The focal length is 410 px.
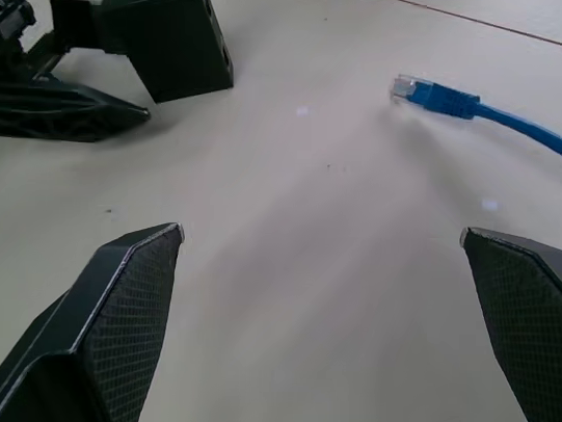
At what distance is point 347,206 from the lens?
0.160 metres

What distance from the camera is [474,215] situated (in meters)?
0.146

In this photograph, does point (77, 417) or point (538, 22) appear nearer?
point (77, 417)

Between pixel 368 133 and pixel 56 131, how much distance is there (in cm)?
15.1

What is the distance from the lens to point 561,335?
6.4 centimetres

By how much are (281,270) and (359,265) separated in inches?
1.11

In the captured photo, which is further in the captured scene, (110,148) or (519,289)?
(110,148)

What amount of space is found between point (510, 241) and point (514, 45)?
0.160 m

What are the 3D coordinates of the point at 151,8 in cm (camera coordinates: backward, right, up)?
(-18.3, -5.7, 8.9)

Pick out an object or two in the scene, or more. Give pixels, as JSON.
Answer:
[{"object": "thin bright-blue Ethernet cable", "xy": [544, 132]}]

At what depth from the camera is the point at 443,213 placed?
14.9 cm

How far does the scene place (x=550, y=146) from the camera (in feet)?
0.483

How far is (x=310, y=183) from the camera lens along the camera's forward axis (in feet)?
0.560

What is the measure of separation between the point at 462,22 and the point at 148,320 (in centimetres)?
22.0

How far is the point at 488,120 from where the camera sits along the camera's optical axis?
0.172 metres

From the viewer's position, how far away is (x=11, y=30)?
20.9cm

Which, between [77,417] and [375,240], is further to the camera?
[375,240]

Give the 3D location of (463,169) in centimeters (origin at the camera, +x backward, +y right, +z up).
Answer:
(-16.0, 7.2, 1.6)
